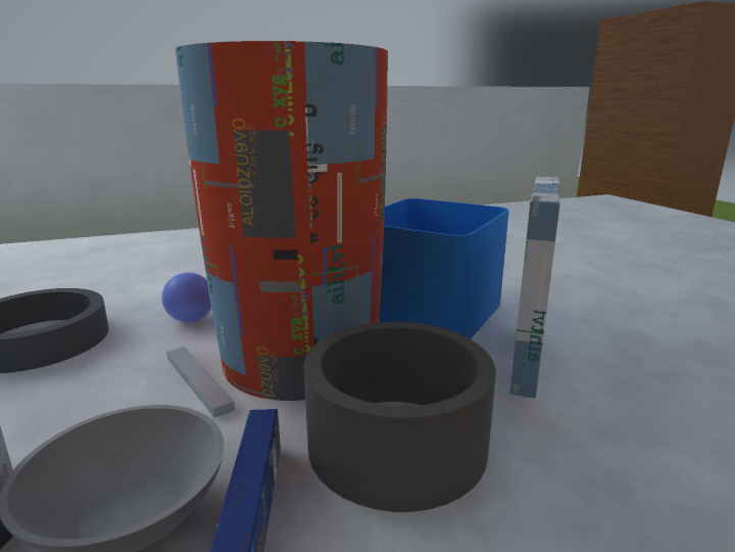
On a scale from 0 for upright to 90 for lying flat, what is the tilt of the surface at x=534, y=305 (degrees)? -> 0 degrees
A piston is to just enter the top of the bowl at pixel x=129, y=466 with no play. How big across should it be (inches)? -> 3.0 inches
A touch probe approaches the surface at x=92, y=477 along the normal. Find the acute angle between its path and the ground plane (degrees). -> 43 degrees
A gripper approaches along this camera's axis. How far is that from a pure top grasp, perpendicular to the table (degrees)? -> 71 degrees
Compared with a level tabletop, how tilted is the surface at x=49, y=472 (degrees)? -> 58 degrees
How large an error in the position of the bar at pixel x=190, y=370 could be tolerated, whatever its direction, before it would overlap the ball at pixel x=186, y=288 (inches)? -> 1.6 inches
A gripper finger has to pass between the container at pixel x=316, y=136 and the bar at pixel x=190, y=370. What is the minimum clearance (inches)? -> 0.3 inches
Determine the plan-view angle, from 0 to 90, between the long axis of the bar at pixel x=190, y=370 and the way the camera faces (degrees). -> 37 degrees
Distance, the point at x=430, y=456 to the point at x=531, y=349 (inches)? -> 4.3 inches
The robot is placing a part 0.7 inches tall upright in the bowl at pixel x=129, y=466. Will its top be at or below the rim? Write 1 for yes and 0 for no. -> 1
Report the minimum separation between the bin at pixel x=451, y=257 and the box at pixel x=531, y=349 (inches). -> 1.1 inches
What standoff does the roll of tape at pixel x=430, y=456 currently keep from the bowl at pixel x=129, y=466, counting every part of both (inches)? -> 1.5 inches
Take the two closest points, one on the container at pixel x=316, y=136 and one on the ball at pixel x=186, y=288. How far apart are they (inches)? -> 1.6 inches
